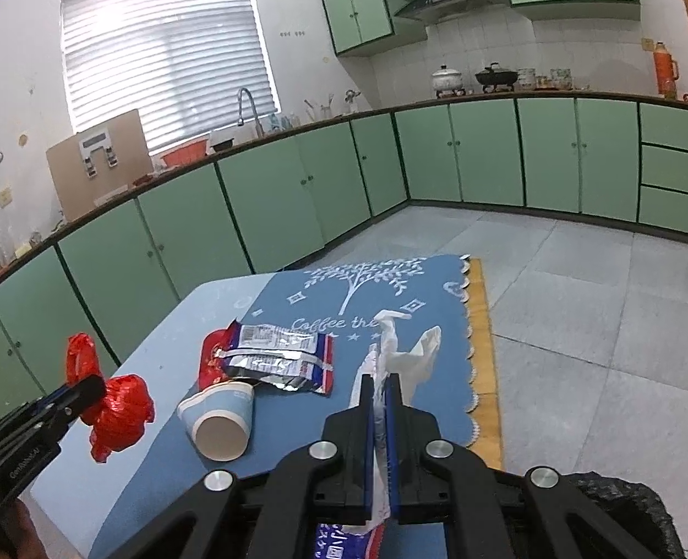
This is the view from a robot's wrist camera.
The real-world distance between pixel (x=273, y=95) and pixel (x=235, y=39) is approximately 55.3 cm.
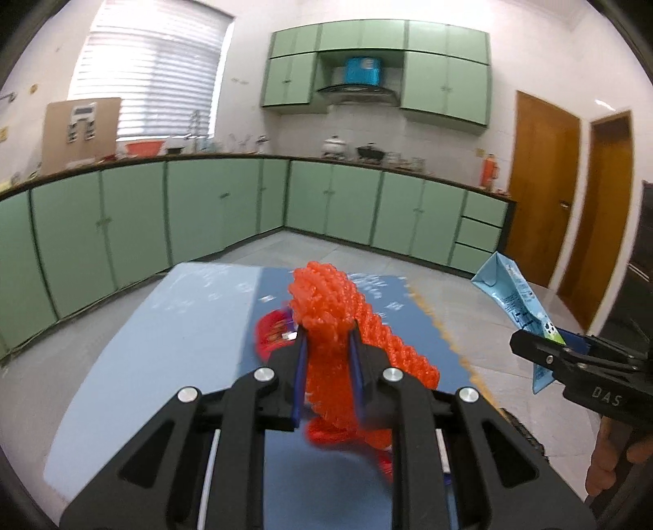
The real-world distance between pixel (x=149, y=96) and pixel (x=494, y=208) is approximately 289.7 cm.
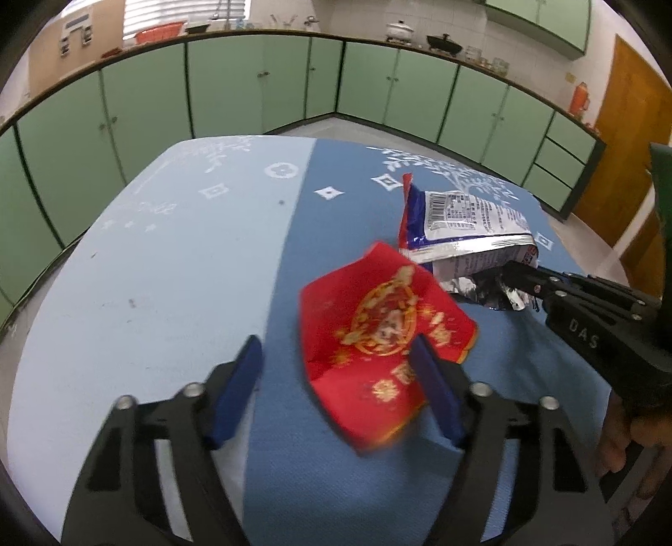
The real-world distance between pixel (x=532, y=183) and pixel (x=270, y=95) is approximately 191.8 cm.
